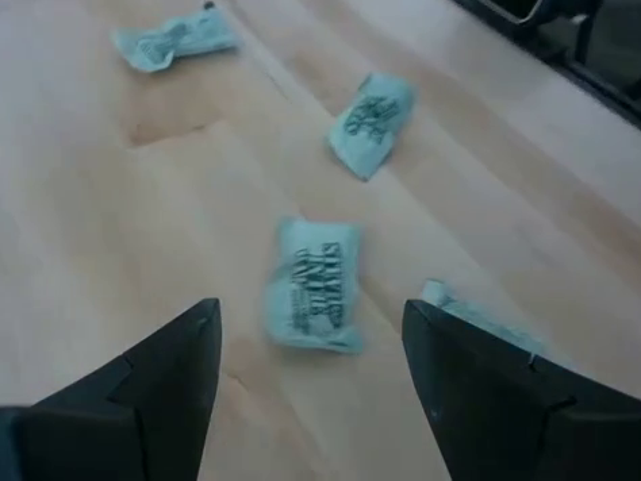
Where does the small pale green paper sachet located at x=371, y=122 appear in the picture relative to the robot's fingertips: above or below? above
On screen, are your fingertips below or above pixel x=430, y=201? below
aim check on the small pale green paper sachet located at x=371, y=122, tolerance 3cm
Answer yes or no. no
